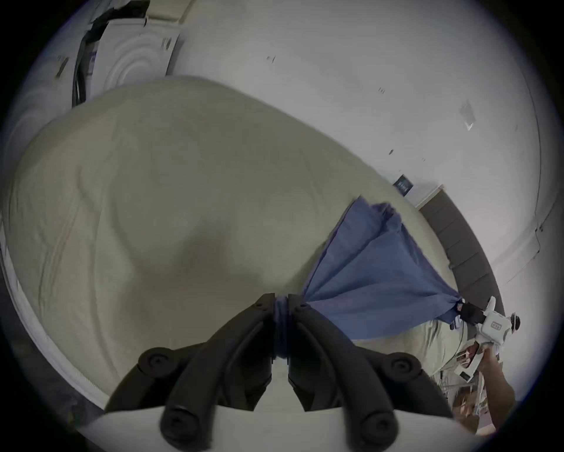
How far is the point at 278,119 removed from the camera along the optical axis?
1.681 ft

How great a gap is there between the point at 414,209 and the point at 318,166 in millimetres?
1037

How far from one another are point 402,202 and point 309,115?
763 mm

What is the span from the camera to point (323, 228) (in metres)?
0.269

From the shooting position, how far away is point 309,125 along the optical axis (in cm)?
73.4

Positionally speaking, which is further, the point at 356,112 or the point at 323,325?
the point at 356,112

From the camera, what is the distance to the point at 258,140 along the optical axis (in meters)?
0.337

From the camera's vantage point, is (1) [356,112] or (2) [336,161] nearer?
(2) [336,161]

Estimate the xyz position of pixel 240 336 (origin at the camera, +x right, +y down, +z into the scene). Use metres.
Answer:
(-0.019, 0.049, 0.062)

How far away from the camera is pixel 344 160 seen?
0.614 meters

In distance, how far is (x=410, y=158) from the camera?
926 mm

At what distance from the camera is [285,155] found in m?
0.350

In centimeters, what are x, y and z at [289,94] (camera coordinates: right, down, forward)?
(4.3, -77.2, 77.4)

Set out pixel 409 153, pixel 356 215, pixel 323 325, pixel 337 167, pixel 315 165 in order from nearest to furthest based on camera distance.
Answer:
1. pixel 323 325
2. pixel 356 215
3. pixel 315 165
4. pixel 337 167
5. pixel 409 153

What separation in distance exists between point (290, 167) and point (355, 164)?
488 millimetres

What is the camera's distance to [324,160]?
46.9 cm

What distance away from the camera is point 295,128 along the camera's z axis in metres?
0.555

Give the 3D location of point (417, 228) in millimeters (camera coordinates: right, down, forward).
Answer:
(740, 9, 721)

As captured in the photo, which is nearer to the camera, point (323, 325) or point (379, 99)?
point (323, 325)

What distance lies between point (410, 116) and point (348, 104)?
17.39 inches

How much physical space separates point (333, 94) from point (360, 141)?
35.3 cm

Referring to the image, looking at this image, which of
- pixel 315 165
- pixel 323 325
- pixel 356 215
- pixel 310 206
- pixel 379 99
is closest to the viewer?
pixel 323 325

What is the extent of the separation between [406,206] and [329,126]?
0.692 meters
